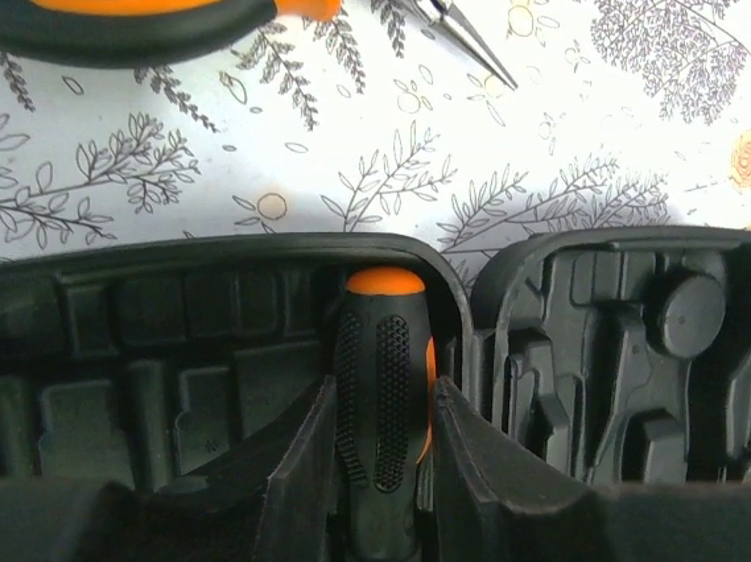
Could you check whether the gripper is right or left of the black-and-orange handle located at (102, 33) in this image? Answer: right
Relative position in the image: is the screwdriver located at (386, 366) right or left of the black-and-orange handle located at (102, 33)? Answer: right
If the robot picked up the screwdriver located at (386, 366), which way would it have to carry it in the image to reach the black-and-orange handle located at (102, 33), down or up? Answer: up
